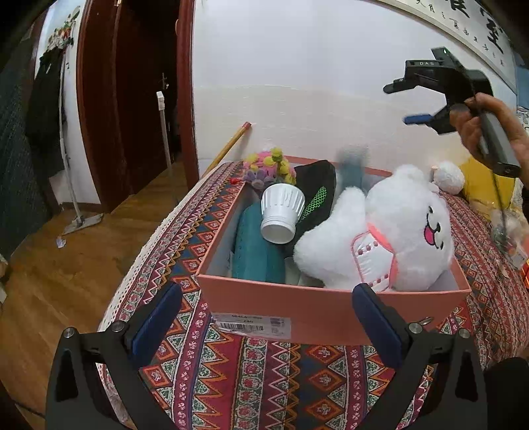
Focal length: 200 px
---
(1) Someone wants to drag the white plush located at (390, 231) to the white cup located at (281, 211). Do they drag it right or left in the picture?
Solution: left
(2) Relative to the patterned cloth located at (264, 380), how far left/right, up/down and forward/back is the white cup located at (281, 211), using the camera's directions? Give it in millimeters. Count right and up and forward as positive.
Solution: 19, 189, 55
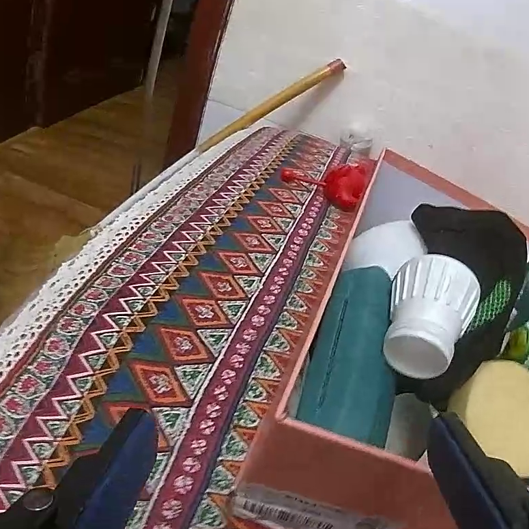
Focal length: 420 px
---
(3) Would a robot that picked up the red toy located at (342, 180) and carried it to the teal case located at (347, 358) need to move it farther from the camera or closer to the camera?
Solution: closer
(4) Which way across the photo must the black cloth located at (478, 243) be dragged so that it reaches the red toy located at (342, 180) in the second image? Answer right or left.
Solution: left
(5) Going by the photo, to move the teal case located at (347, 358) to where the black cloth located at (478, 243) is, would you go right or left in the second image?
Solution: right
